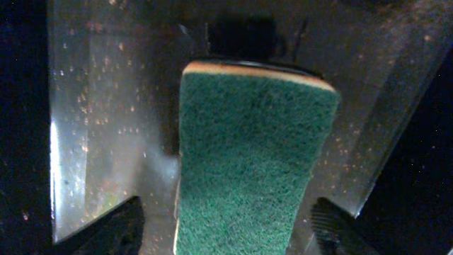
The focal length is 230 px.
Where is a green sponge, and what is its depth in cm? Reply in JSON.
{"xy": [257, 112], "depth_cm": 7.8}
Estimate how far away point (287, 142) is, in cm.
8.2
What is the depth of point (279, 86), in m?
0.076
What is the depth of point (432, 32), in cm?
9.6
